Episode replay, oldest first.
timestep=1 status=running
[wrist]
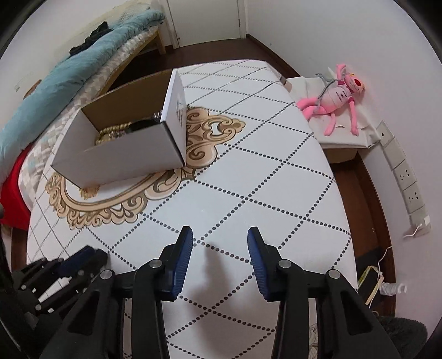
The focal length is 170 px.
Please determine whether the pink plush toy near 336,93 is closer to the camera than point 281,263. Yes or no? No.
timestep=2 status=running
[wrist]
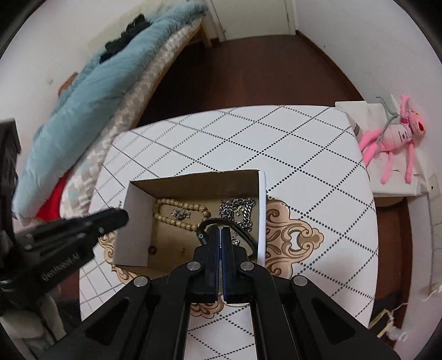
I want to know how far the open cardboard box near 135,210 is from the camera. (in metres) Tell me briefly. Depth: 0.218 meters.
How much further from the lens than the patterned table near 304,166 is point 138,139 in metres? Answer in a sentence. That's about 0.131 meters.
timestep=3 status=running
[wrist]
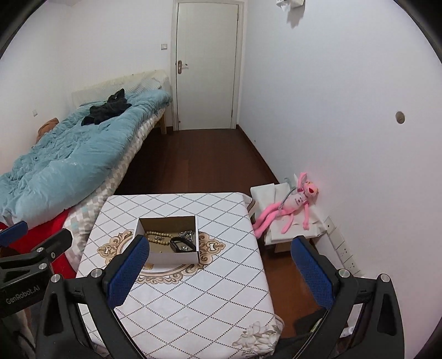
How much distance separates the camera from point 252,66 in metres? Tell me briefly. 1.534 meters from the camera.
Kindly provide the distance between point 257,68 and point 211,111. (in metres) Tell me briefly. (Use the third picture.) Around 0.981 meters.
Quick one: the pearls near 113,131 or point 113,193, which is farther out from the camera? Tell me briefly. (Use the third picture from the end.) The pearls near 113,131, I'd say.
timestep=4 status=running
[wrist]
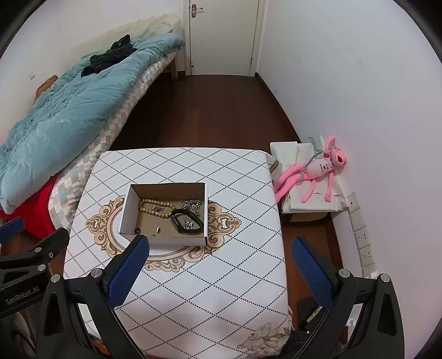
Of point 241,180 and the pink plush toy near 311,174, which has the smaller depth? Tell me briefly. Point 241,180, it seems.
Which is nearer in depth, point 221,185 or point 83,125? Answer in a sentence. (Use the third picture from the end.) Point 221,185 is closer.
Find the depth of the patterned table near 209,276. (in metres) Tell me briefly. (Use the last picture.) Around 0.316 meters.
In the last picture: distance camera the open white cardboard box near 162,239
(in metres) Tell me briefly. Depth: 0.305 meters.
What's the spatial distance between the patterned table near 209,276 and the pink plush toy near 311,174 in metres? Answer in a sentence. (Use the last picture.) It comes to 0.695 meters.
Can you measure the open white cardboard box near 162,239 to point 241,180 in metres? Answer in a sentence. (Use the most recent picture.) They're about 0.250 meters apart.
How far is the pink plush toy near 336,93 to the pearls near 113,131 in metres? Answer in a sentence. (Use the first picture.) I get 0.735 meters.
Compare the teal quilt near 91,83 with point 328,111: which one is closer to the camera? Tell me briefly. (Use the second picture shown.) Point 328,111, it seems.
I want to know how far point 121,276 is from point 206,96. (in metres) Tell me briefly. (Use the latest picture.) Approximately 1.762 meters.
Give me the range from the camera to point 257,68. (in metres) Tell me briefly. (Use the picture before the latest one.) 1.416 meters, roughly.
